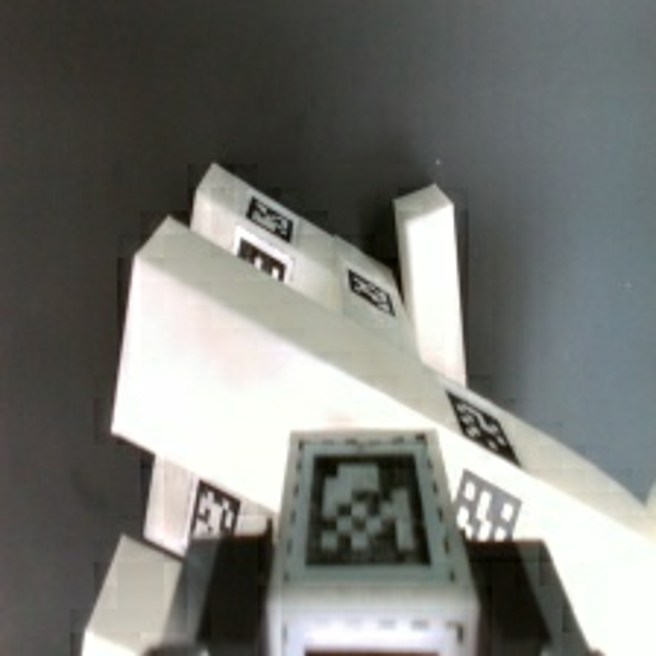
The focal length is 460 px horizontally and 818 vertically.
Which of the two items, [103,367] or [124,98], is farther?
[103,367]

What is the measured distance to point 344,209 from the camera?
0.224 m

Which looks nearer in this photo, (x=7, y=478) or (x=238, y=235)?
(x=238, y=235)

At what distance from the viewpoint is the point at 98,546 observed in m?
0.250

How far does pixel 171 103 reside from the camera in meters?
0.212

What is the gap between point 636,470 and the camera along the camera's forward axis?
0.841 feet

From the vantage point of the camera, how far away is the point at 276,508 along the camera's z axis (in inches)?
5.25

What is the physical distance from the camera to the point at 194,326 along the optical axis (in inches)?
4.81

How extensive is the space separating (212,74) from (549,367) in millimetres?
188

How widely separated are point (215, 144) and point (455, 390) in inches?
5.04

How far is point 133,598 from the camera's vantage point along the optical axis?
5.99 inches

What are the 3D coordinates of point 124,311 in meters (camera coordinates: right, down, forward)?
(-0.102, -0.003, 0.228)

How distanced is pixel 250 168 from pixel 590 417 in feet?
0.633

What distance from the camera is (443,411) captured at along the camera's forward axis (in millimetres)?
141

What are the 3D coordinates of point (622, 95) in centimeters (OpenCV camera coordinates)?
(13.7, -6.1, 22.0)

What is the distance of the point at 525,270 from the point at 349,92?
10.2 cm

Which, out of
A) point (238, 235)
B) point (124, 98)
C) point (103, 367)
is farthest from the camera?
point (103, 367)

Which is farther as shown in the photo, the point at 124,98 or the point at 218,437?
the point at 124,98

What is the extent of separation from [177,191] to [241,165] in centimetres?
3.1

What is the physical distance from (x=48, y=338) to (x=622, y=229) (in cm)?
28.6

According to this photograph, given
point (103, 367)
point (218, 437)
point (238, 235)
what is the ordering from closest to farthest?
point (218, 437) → point (238, 235) → point (103, 367)

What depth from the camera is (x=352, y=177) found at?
0.221 m

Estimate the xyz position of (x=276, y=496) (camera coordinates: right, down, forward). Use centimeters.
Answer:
(-1.6, 2.8, 13.3)
